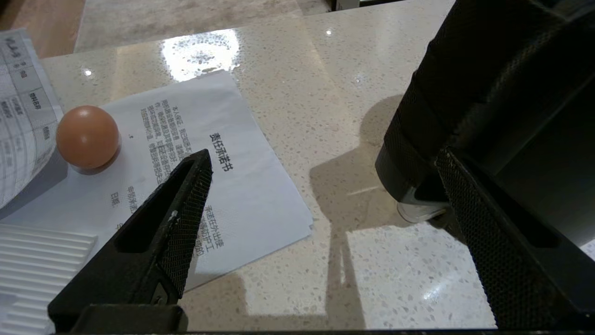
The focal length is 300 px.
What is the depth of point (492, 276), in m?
0.085
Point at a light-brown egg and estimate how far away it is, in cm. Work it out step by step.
Position in the image: (87, 136)
Edge pixels: (87, 105), (87, 168)
Span in the image = 168 − 105 = 63 px
True span ≈ 5.3 cm
Distance = focal length × true span ÷ span in the image = 300 × 5.3 ÷ 63 = 25.2 cm
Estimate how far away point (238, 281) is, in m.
0.213
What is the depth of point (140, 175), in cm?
26.2
